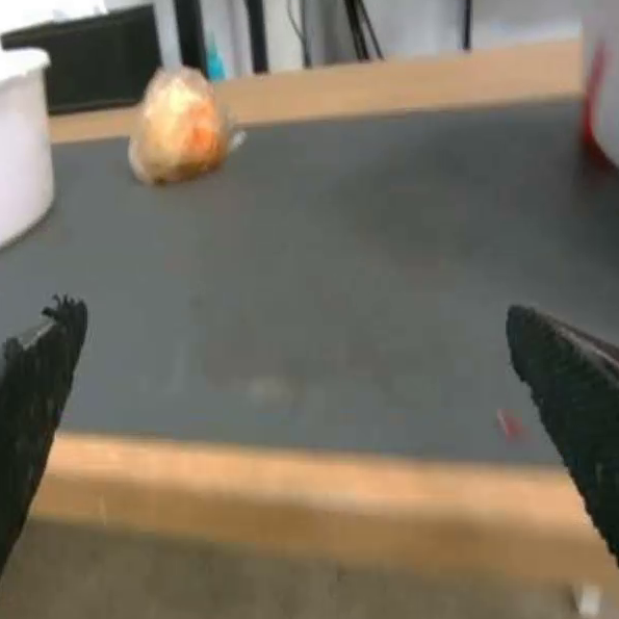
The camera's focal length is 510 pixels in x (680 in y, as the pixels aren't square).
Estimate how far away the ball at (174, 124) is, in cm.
44.9
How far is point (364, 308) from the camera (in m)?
0.286
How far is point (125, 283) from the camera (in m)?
0.346
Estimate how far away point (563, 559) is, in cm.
16.6
